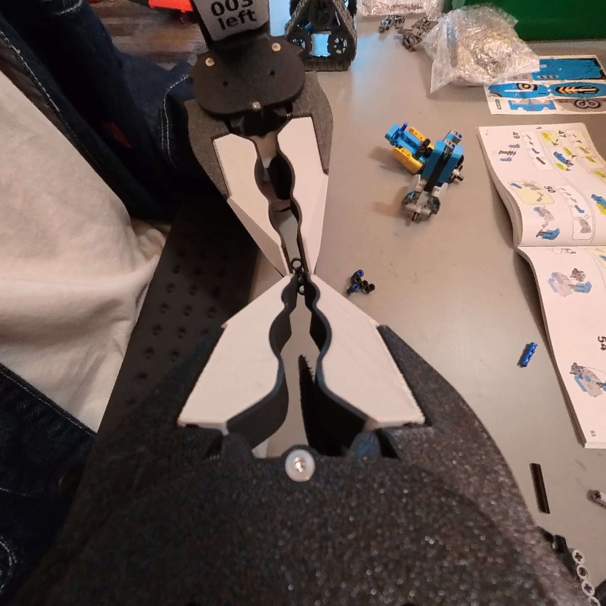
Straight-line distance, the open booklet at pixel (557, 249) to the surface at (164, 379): 0.360 m.
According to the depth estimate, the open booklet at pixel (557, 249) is 0.259 m from the camera.
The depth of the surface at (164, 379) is 0.074 m.
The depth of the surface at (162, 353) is 0.224 m.
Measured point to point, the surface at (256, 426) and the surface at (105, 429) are 0.208 m apart.
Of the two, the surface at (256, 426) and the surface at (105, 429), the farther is the surface at (105, 429).
